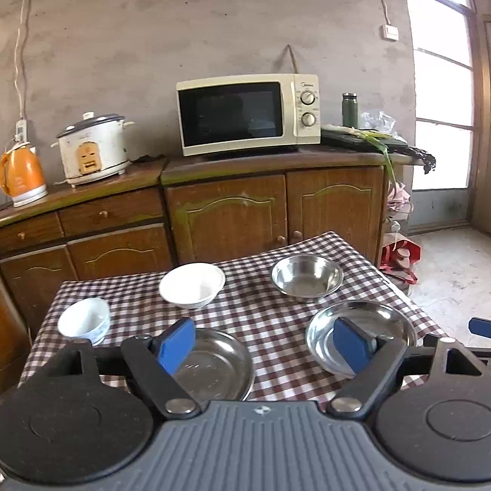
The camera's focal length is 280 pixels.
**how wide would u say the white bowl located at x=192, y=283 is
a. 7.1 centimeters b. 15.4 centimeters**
b

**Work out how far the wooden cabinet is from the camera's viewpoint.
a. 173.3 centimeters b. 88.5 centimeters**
b

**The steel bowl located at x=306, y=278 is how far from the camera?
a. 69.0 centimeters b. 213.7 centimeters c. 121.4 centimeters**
a

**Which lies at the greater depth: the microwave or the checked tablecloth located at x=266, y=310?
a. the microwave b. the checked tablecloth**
a

